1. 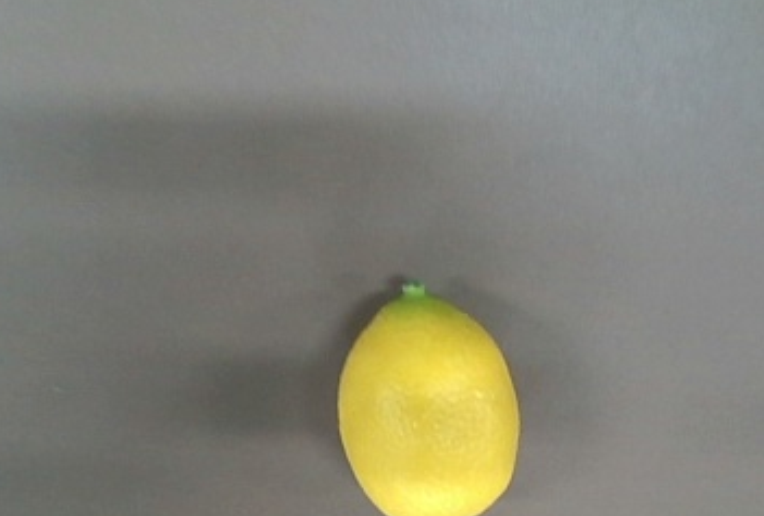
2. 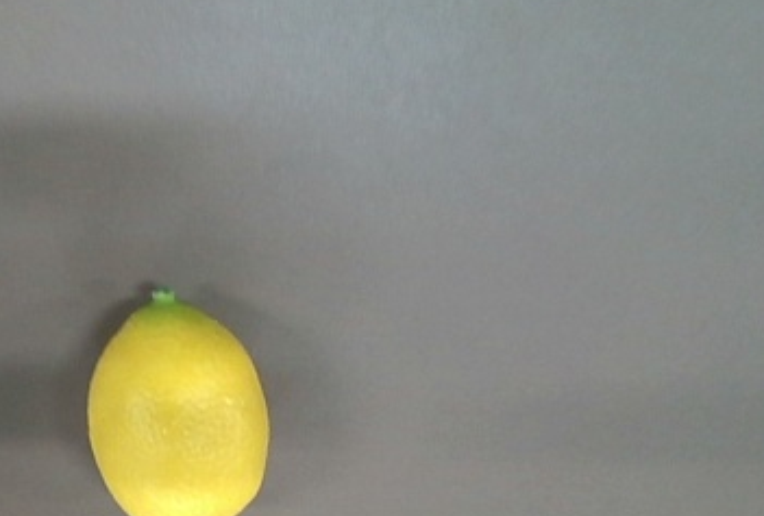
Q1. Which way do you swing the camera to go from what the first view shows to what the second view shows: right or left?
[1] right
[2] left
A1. [1]

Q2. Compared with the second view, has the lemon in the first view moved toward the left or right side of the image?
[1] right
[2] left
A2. [1]

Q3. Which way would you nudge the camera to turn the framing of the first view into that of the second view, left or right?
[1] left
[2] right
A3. [2]

